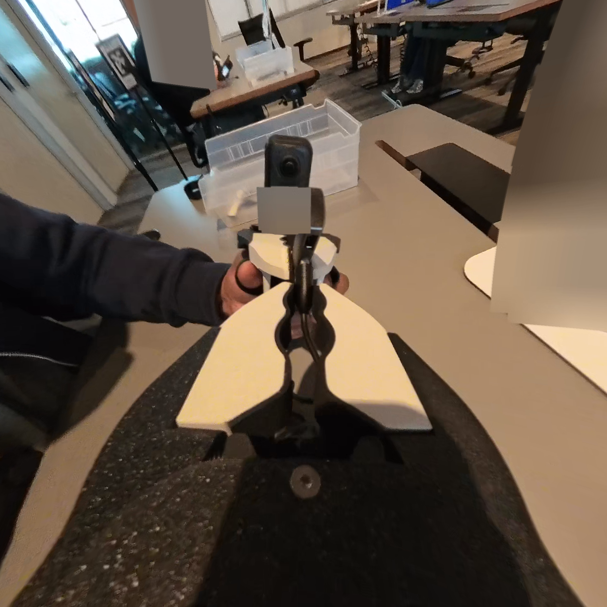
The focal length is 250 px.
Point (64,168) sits 2.5 m from the camera.
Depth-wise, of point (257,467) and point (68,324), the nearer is point (257,467).
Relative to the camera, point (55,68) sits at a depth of 2.8 m.
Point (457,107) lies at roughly 2.5 m from the camera.
